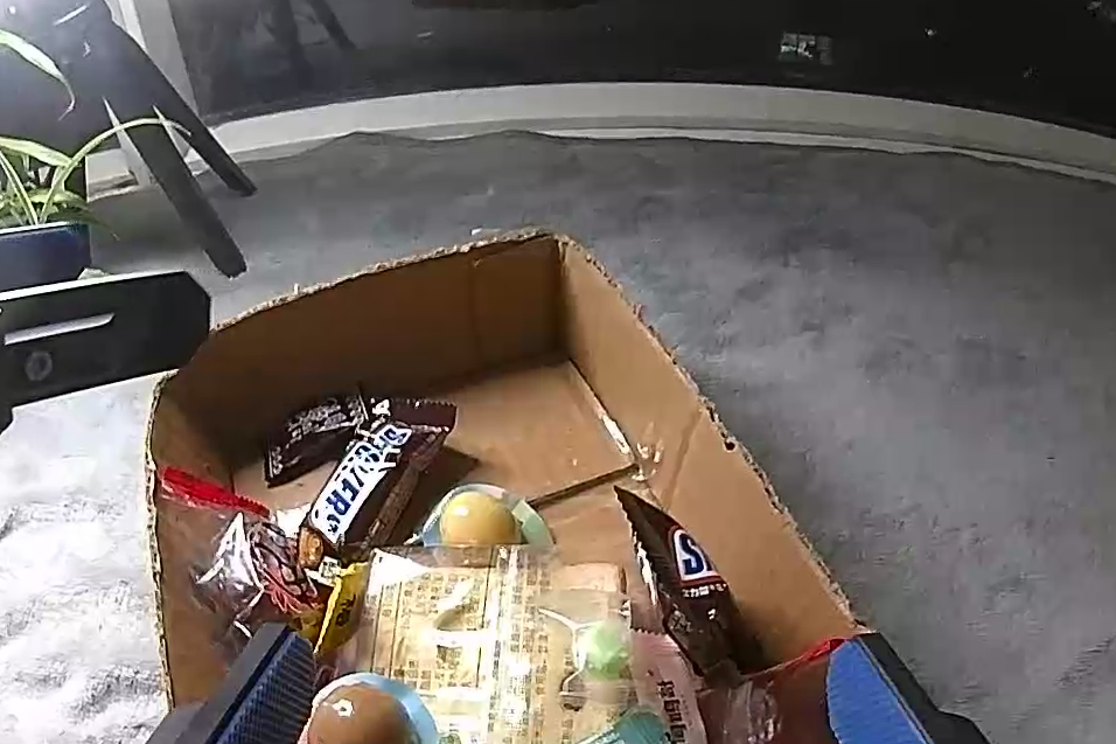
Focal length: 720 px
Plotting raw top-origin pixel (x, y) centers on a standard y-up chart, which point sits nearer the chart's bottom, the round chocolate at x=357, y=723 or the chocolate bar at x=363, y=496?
The chocolate bar.
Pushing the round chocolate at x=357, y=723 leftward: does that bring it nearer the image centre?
No.
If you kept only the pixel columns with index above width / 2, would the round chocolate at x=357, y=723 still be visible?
No.
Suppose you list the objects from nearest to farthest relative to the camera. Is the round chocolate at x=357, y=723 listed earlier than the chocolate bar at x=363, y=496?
Yes.
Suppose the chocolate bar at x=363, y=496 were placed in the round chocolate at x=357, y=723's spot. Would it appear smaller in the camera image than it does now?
No.
